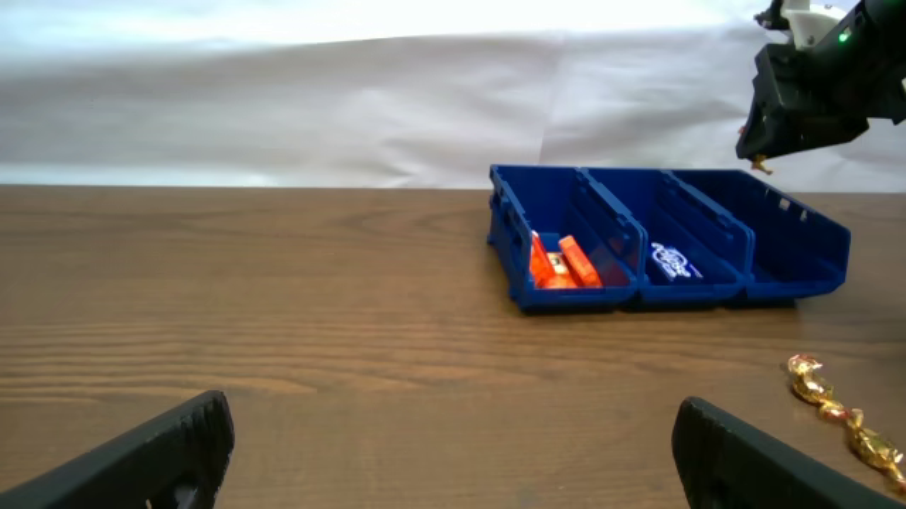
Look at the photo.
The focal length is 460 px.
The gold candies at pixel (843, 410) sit 37 cm from the gripper's fingertips.
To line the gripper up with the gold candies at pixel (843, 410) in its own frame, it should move 27 cm to the right and 17 cm down.
